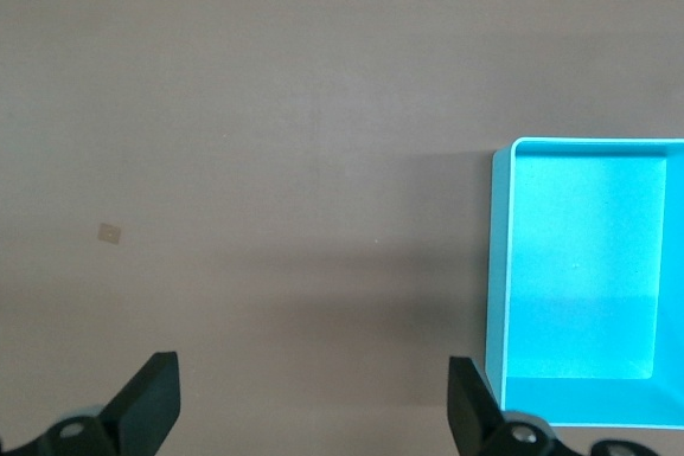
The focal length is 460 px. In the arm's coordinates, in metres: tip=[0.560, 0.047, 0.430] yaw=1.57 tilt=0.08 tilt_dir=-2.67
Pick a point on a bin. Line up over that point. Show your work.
Bin: pixel (496, 269)
Going straight down, the gripper lands at: (349, 233)
Offset right in the picture ≈ 0.178 m
Offset up in the picture ≈ -0.042 m
Picture right, in the arm's axes = (cos(yaw), sin(yaw)) = (cos(1.57), sin(1.57)) = (0.001, 1.000)
Picture up, in the arm's axes = (-sin(yaw), cos(yaw)) = (-1.000, 0.001)
Move = offset right × picture right + offset up × picture up = 0.178 × (0.001, 1.000) + (-0.042) × (-1.000, 0.001) = (0.042, 0.178) m
Goal = tip + move = (0.560, 0.047) + (0.042, 0.178) = (0.602, 0.225) m
Distance to move = √(0.042² + 0.178²) = 0.183 m
Lined up already (within 0.02 m)? 0.183 ≥ 0.02, so no
